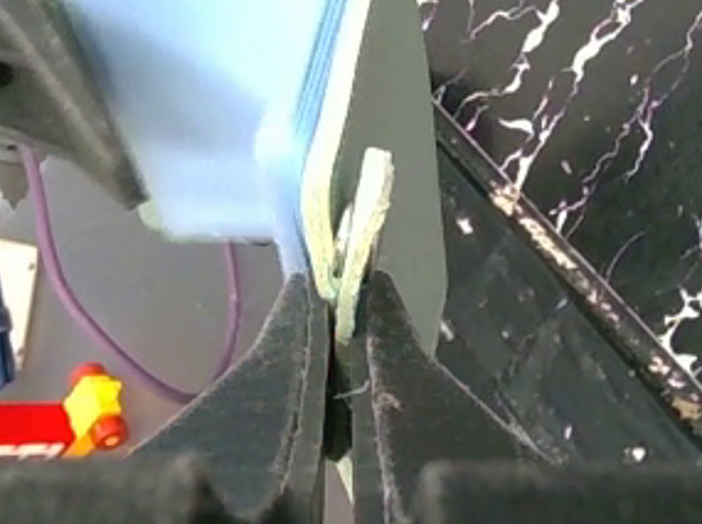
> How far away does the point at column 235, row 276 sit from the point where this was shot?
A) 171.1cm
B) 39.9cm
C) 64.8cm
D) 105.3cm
C
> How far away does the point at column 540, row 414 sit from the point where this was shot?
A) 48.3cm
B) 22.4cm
A
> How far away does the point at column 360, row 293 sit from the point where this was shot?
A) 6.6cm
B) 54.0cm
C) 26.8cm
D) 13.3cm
D
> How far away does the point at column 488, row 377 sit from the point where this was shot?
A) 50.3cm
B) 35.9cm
A
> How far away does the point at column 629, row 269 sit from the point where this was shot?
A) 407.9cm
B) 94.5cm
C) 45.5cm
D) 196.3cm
C
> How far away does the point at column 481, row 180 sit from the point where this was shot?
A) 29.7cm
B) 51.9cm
B
